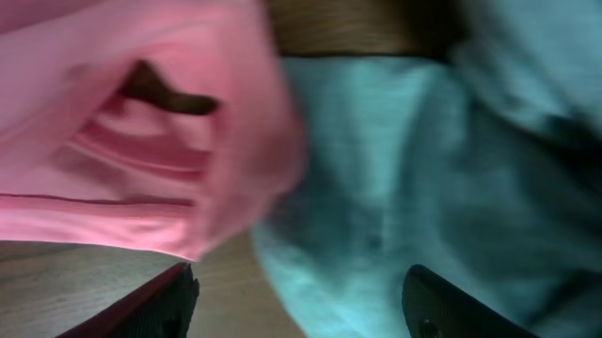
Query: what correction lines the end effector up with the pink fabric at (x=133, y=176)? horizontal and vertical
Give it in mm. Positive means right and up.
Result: [-58, 24]
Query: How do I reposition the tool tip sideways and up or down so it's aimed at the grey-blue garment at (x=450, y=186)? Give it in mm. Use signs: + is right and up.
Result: [49, 25]
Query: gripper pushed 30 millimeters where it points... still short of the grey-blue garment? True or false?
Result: False.
